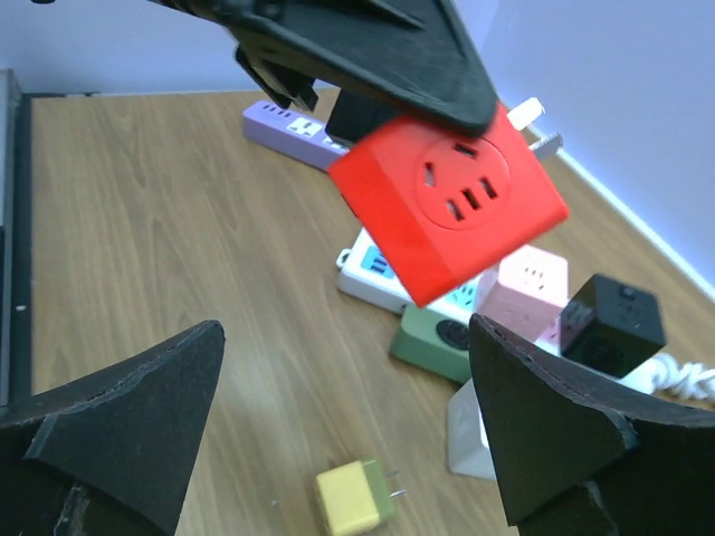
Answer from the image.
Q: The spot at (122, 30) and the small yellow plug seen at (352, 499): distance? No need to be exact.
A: Straight line: 62 centimetres.
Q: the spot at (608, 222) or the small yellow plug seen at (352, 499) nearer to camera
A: That would be the small yellow plug seen at (352, 499).
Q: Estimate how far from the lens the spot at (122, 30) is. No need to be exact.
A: Roughly 57 centimetres from the viewpoint.
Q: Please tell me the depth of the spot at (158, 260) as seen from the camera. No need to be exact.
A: It's 41 centimetres away.
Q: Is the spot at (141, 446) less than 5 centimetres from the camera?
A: No.
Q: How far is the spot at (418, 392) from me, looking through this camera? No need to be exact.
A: 37 centimetres from the camera.
